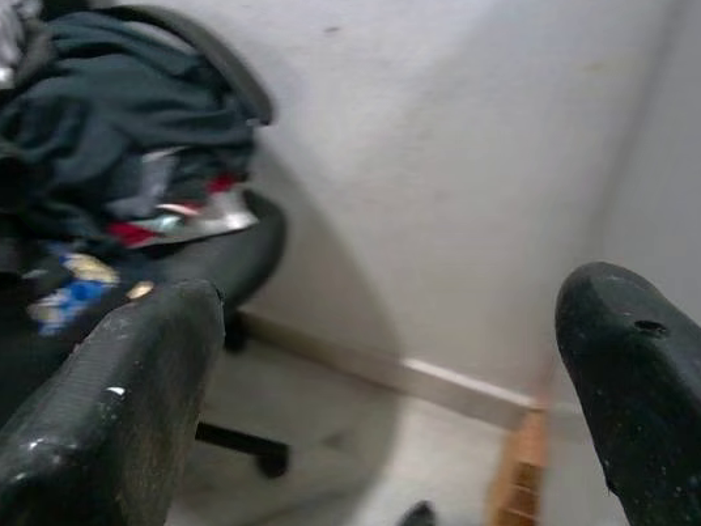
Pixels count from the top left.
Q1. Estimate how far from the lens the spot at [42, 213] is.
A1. Roughly 0.543 meters.

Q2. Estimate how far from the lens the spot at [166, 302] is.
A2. Roughly 0.081 meters.

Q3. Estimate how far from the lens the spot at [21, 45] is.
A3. Roughly 0.579 meters.

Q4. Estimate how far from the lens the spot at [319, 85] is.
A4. Roughly 0.770 meters.

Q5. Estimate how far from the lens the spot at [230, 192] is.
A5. Roughly 0.669 meters.

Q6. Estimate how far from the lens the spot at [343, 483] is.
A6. Roughly 0.892 meters.

